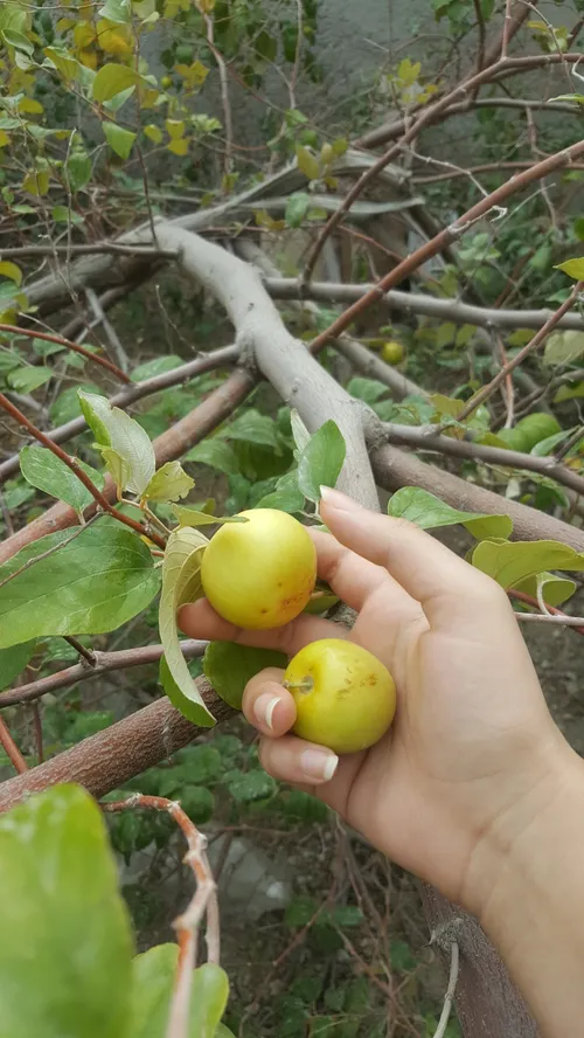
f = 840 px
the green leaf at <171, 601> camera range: 268 millimetres.
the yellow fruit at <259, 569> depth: 270 millimetres.
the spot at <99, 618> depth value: 258 millimetres.
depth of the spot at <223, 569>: 276 millimetres.
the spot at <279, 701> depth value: 275 millimetres.
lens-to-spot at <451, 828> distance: 282 millimetres.
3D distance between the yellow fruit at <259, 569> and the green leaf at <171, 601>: 30 millimetres.
